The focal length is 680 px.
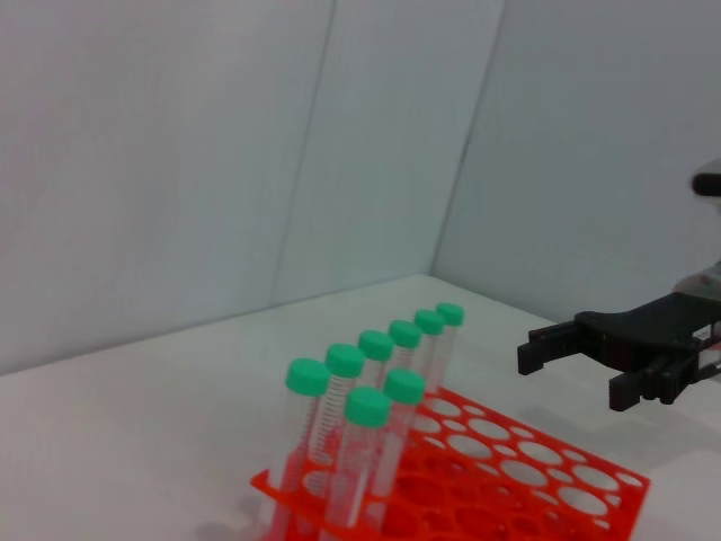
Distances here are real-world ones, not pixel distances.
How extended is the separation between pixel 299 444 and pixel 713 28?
75.9 cm

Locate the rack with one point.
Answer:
[541, 475]

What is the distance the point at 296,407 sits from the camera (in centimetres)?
33.9

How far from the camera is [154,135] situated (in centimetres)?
54.0

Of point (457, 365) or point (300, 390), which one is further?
point (457, 365)

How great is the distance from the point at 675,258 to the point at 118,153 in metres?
0.686

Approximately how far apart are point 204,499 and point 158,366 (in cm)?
17.1

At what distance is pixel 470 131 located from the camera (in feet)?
3.259

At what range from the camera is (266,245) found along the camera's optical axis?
27.62 inches

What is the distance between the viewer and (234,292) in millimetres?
684

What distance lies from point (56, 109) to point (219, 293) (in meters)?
0.247

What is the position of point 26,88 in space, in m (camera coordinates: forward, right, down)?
(0.444, -0.209, -0.119)

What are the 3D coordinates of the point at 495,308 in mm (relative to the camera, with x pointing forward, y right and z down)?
(941, 195, 48)

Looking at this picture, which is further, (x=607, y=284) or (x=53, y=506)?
(x=607, y=284)

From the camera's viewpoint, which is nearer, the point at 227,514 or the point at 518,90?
the point at 227,514

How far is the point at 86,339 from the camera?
55.3 cm

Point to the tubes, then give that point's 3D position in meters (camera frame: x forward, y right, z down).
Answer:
(366,407), at (0.320, 0.006, 0.063)

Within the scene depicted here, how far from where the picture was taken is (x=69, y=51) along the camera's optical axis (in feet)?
1.508

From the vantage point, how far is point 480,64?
0.947m
